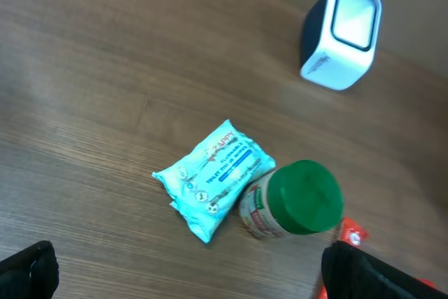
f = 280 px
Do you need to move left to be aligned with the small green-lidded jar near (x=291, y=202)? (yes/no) No.
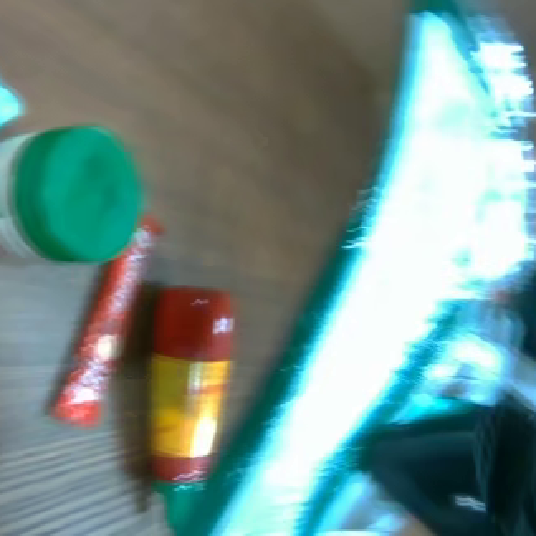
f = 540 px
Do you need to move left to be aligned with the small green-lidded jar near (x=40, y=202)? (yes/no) Yes.
